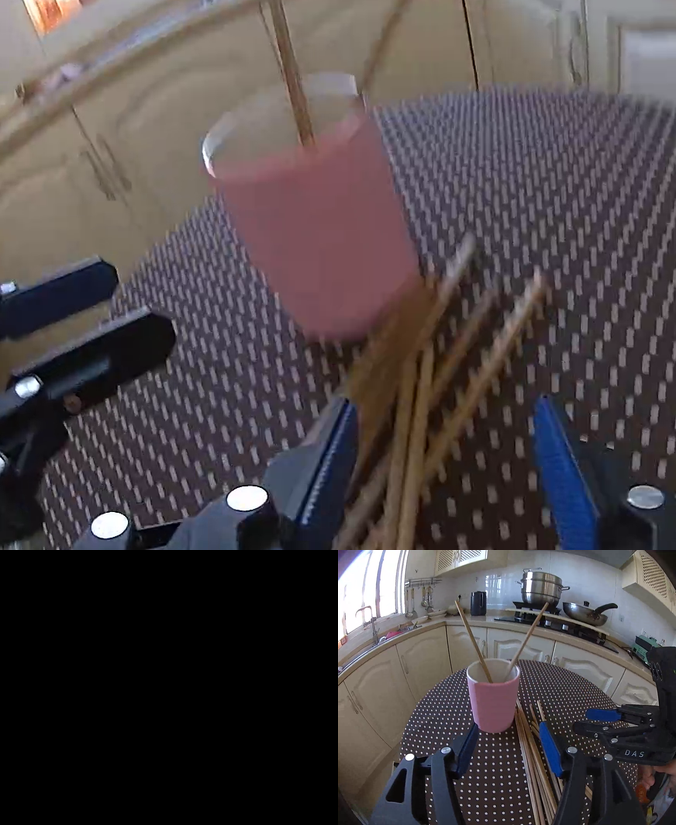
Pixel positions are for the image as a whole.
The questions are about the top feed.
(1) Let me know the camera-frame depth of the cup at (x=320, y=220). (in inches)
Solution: I'd estimate 7.9 inches.
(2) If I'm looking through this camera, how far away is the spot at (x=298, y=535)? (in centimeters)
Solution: Roughly 7.4 centimeters.
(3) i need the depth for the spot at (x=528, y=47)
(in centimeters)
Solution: 80.4 centimeters.
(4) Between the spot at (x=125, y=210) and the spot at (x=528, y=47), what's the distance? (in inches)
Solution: approx 35.9 inches
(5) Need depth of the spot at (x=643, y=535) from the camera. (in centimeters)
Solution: That's 6.0 centimeters.
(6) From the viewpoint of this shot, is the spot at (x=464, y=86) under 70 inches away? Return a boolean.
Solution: true
